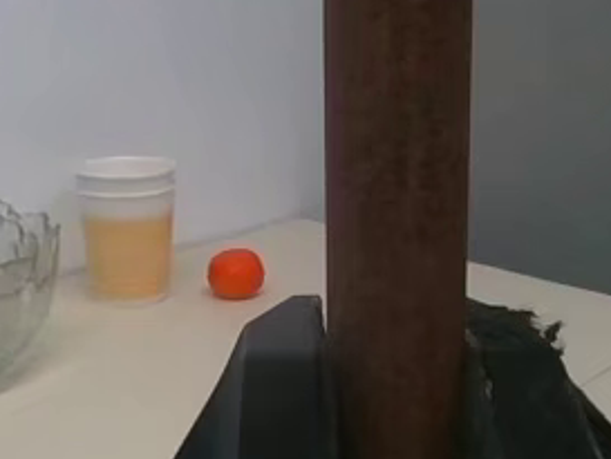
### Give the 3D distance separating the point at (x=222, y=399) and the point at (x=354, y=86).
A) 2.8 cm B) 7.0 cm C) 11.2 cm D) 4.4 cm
A

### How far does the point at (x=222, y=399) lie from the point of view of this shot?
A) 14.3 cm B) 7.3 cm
B

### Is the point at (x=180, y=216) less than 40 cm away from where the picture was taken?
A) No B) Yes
A

